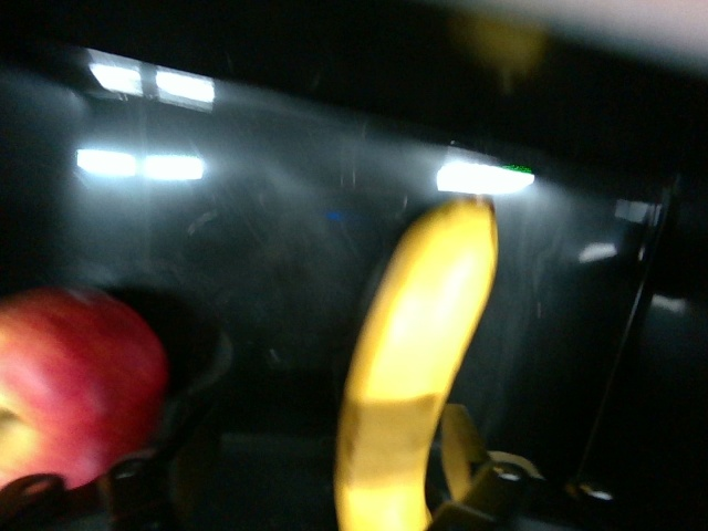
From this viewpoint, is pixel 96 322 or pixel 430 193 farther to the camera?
pixel 430 193

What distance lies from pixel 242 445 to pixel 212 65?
0.161m

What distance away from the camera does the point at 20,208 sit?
0.179m

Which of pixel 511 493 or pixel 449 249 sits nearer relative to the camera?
pixel 511 493

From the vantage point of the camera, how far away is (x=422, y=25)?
11.2 centimetres

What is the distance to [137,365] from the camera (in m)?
0.143

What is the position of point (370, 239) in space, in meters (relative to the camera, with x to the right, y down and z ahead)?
(0.005, -0.013, 0.184)

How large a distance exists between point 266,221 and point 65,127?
0.293ft

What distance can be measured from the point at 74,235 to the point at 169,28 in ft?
0.320

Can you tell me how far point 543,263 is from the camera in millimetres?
186

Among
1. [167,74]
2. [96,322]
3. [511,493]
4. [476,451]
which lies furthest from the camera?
[167,74]

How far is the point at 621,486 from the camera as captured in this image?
0.183 meters

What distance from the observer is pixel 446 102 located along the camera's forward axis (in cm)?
15.3

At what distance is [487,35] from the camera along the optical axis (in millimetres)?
111

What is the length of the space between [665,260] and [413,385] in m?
0.121

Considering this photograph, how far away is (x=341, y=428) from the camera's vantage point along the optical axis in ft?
0.545

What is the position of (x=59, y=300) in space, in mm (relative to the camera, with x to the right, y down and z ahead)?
(-99, 10, 142)

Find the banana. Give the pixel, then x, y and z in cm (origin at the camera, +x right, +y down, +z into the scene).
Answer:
(426, 333), at (2.4, 2.2, 15.0)
